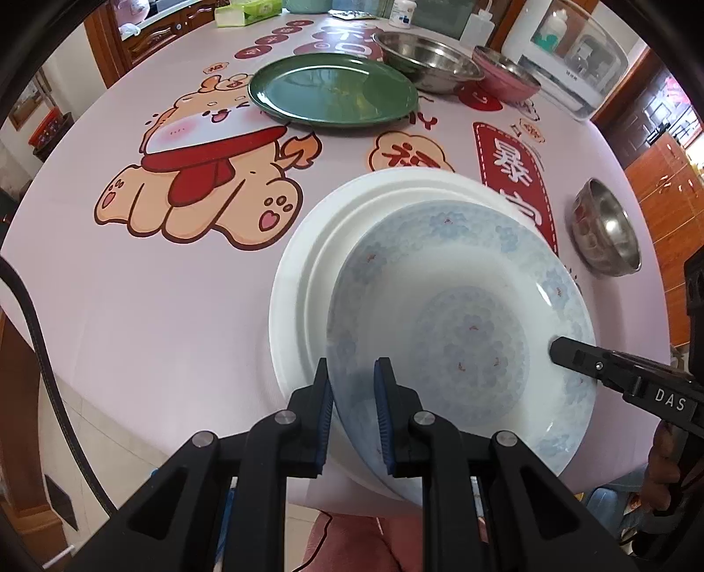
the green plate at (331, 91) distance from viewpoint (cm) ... 22.5
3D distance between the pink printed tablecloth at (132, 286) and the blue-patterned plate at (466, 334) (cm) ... 22.7
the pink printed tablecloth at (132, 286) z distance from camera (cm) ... 14.7
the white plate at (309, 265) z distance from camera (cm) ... 15.1
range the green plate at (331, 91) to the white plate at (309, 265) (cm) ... 21.5
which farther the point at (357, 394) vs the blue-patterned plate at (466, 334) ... blue-patterned plate at (466, 334)
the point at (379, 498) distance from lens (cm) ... 13.2
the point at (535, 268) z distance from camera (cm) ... 15.7
